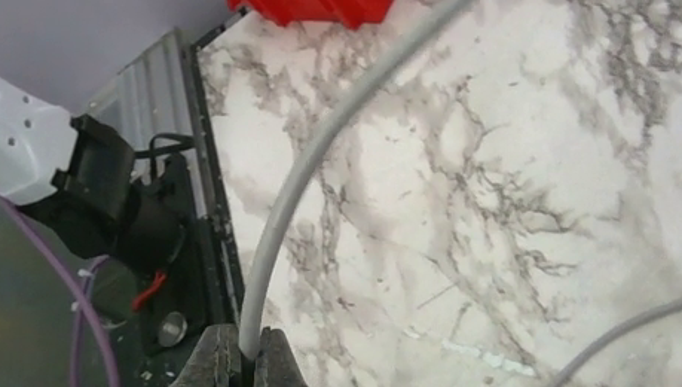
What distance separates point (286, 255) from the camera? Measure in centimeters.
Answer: Around 49.5 cm.
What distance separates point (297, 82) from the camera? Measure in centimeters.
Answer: Around 58.8 cm.
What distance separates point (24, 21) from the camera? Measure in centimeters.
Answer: Around 68.2 cm.
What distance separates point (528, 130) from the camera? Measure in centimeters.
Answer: Around 44.0 cm.
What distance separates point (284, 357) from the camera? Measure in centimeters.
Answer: Around 11.7 cm.
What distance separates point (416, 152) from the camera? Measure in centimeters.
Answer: Around 47.9 cm.
